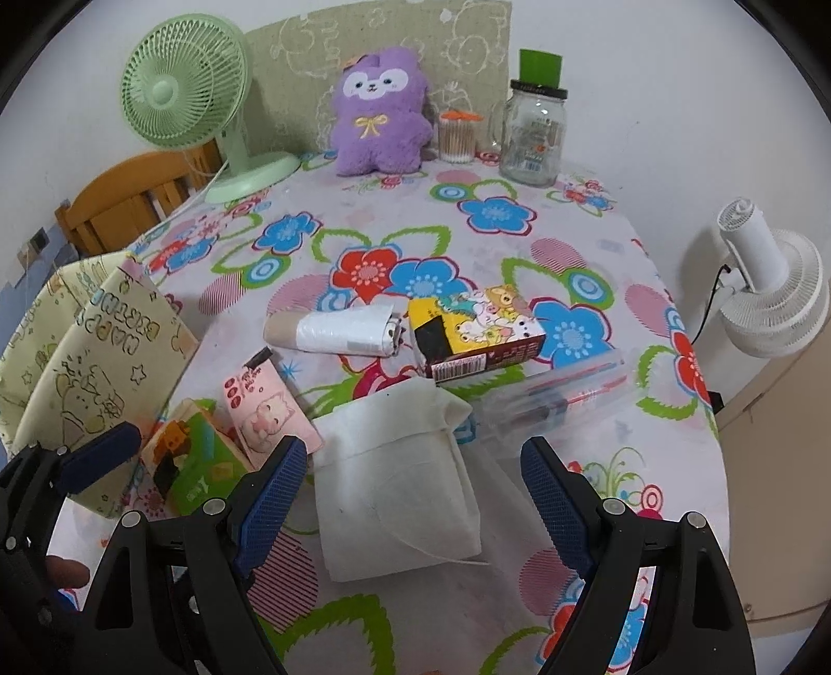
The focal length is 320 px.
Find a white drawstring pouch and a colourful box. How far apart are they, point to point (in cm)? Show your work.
White drawstring pouch: at (393, 493), depth ≈ 12.7 cm
Colourful box: at (474, 331), depth ≈ 17.8 cm
Difference across the image ≈ 8.4 cm
Depth difference = 17.8 - 12.7 = 5.1 cm
Straight-line distance = √(difference across the image² + depth difference²) = √(8.4² + 5.1²) = 9.8 cm
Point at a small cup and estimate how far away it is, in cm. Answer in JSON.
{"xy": [457, 125], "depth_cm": 35.3}
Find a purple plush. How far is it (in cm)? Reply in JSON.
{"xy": [382, 130], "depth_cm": 33.4}
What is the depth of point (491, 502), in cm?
14.2
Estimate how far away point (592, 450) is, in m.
0.15
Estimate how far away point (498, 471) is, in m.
0.15
